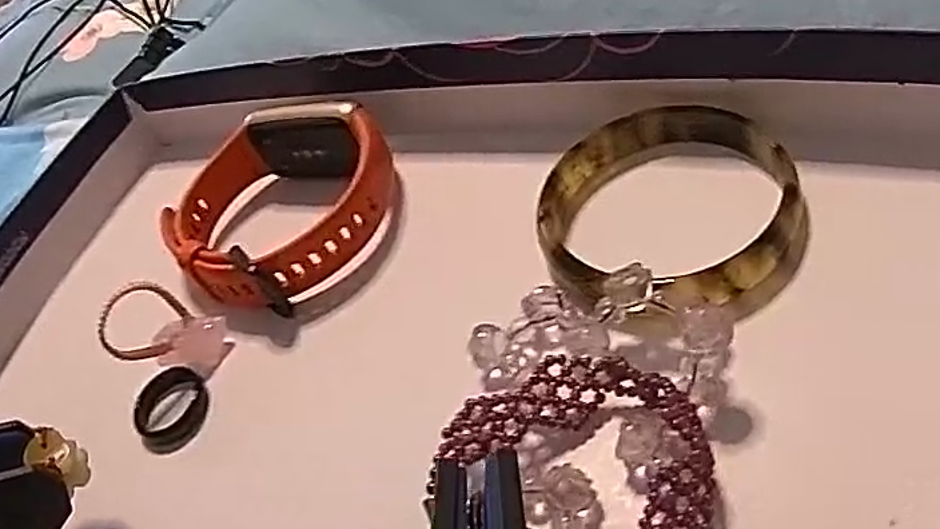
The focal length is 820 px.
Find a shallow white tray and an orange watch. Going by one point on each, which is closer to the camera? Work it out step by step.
Shallow white tray: at (911, 438), depth ≈ 13.2 cm
Orange watch: at (310, 143), depth ≈ 23.2 cm
Depths: 13.2 < 23.2
Answer: shallow white tray
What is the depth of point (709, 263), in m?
0.17
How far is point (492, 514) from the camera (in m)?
0.10
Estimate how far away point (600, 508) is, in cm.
14.5
